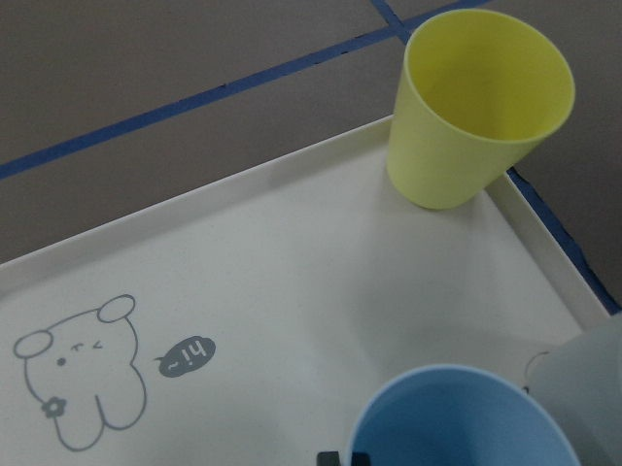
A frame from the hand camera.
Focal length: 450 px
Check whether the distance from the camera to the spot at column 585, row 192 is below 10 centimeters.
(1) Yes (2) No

(2)

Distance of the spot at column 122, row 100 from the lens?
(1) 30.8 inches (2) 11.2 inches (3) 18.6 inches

(2)

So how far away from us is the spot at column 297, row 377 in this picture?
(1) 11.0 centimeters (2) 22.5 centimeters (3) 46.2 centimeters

(2)

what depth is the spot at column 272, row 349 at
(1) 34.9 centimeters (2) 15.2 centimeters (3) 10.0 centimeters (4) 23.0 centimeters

(4)

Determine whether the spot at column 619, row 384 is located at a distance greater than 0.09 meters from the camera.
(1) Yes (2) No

(1)

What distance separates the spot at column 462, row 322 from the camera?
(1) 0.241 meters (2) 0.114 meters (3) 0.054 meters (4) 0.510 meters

(1)

